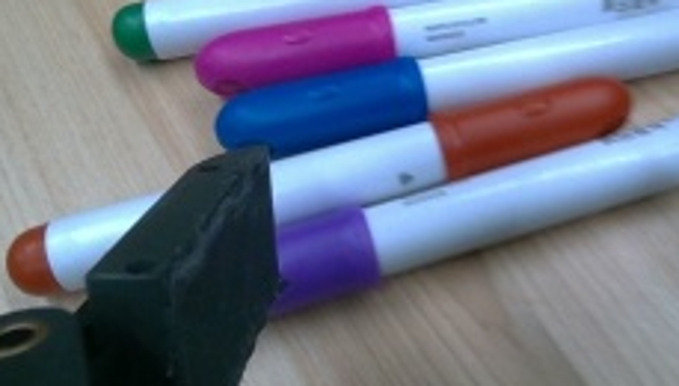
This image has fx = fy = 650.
1. how far the surface at (425,316) from the surface at (235,206)
6.5 centimeters
2. Relative to the surface at (342,313), how far back does the surface at (57,75) sit?
3.6 centimeters
3. Where along the depth axis is the surface at (425,316), counting from the camera?
13.6 centimeters
